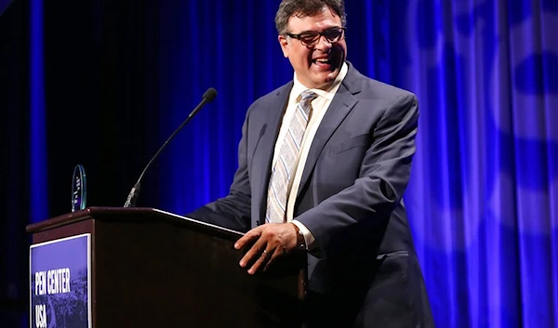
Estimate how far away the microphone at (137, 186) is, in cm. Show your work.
Edges: (213, 87), (124, 207)
Physical size parallel to the image plane ≈ 34.3 cm
Apparent size = sqrt((213 - 124)^2 + (207 - 87)^2) = 149 px
Focal length ≈ 2630 px
Distance = focal length * physical size / apparent size = 2630 * 34.3 / 149 = 605.4 cm
